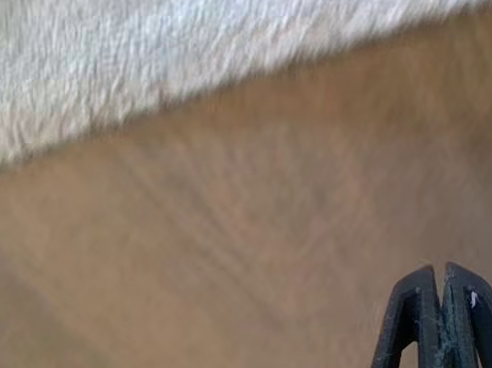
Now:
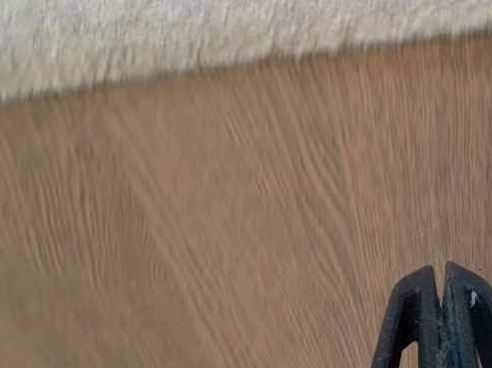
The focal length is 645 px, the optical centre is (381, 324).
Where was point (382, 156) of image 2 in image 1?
[251, 193]
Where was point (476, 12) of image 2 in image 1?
[283, 40]
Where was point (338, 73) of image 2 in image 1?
[173, 126]
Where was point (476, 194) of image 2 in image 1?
[362, 208]
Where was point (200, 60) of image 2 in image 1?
[25, 145]
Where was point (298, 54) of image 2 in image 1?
[120, 119]
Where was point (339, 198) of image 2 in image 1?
[223, 241]
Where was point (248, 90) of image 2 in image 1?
[89, 160]
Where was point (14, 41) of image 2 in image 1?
out of view
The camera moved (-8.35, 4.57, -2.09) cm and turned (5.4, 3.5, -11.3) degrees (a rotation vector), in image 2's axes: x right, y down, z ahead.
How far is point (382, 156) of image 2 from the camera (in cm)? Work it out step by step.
Match in image 1: (251, 193)
Lens distortion: small
Corrected for the turn = (251, 193) rotated by (-5.4, -3.5, 11.3) degrees = (234, 227)
Shift in x = 234 - 382 = -148 px
Pixels from centre = 234 - 381 = -147 px
Depth = (focal length * move right - pixels from centre * move ahead) / shift = (645 * (-8.35) - (-147) * (-2.09)) / (-148) = (-5385.75 - 307.23) / (-148) = -5692.98 / (-148) = 38.5 cm
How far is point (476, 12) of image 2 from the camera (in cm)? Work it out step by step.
Match in image 1: (283, 40)
Lens distortion: small
Corrected for the turn = (283, 40) rotated by (-5.4, -3.5, 11.3) degrees = (297, 91)
Shift in x = 297 - 476 = -179 px
Pixels from centre = 297 - 381 = -84 px
Depth = (focal length * move right - pixels from centre * move ahead) / shift = (645 * (-8.35) - (-84) * (-2.09)) / (-179) = (-5385.75 - 175.56) / (-179) = -5561.31 / (-179) = 31.1 cm
